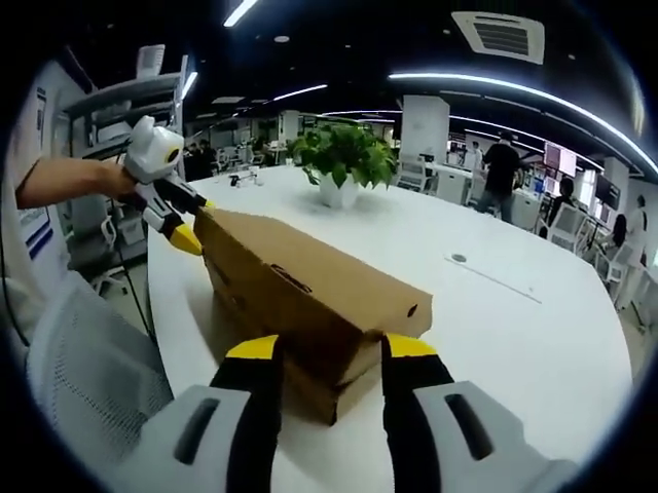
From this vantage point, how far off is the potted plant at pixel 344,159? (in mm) 639 mm
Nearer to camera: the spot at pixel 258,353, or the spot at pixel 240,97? the spot at pixel 258,353
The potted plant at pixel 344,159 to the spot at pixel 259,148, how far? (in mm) 5812 mm
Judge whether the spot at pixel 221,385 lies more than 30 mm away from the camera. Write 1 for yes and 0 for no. 1
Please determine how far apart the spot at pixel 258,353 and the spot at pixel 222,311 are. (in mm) 258 mm
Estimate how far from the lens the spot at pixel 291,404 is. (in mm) 182 mm
